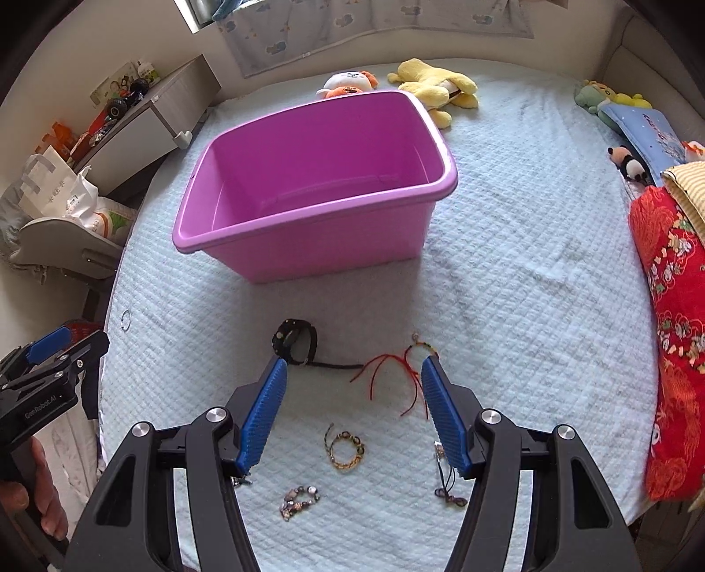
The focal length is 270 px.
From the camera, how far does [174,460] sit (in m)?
0.06

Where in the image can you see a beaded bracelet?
[300, 502]

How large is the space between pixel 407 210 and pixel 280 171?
306 mm

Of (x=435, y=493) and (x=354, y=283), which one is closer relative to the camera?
(x=435, y=493)

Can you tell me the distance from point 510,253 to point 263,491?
0.56 meters

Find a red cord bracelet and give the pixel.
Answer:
(408, 365)

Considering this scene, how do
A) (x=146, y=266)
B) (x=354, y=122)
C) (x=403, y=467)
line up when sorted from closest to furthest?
1. (x=403, y=467)
2. (x=354, y=122)
3. (x=146, y=266)

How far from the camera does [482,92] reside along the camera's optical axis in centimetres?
57.9

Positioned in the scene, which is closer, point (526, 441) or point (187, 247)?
point (526, 441)

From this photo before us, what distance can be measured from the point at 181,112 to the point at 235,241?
0.70m

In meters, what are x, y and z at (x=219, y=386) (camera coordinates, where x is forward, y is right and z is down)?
(0.407, -0.230, 0.147)

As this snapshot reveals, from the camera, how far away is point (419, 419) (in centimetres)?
34.1

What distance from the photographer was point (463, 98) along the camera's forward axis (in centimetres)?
53.4

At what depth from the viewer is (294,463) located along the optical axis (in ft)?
1.13

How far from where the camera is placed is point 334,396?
374 mm

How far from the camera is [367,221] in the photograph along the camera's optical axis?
299 mm

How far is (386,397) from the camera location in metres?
0.36

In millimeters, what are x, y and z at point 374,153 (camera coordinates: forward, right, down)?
(448, 38, -271)

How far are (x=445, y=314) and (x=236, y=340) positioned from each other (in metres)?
0.34
